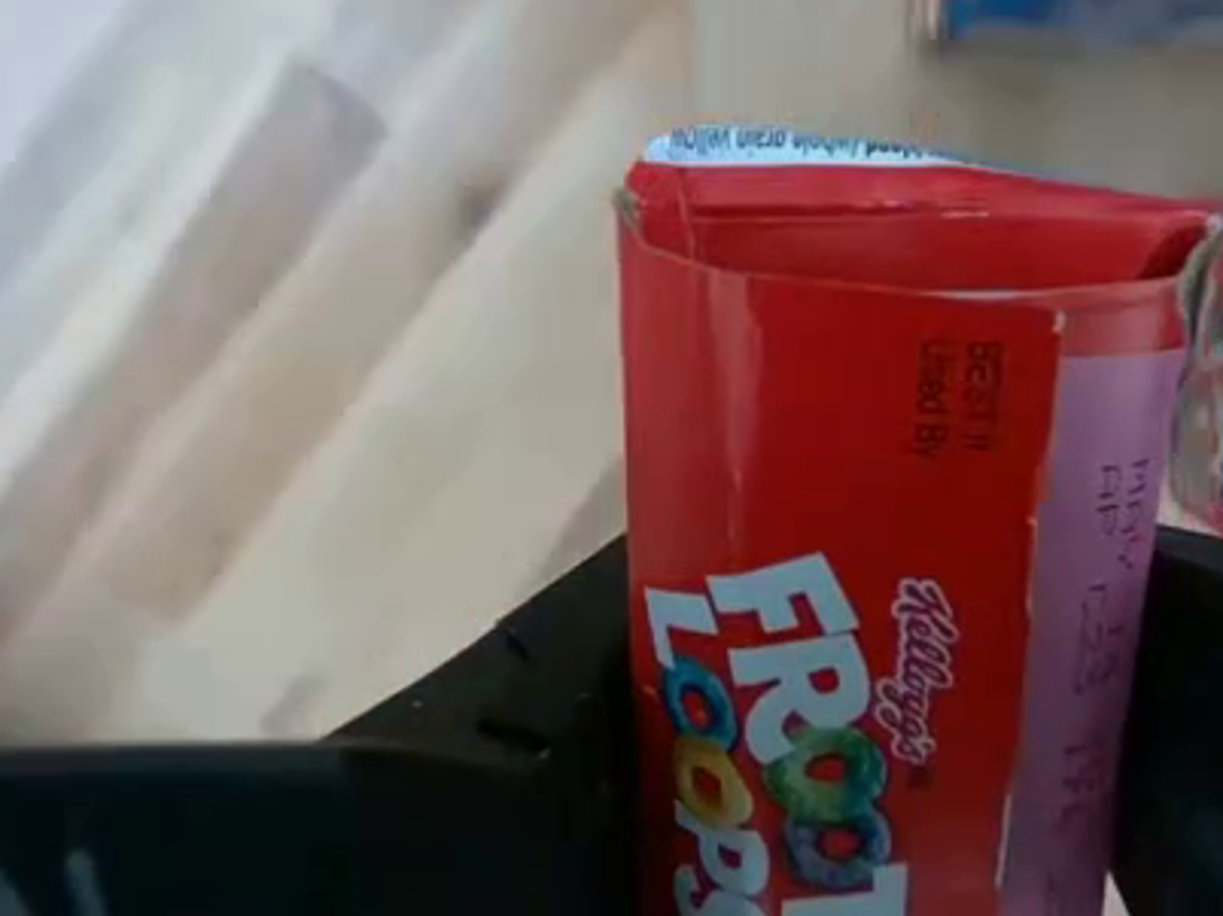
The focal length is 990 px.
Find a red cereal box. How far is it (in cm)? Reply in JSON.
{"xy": [905, 327], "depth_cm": 6.1}
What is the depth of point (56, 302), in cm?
32.7
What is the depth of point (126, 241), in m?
0.33
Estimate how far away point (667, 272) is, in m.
0.06
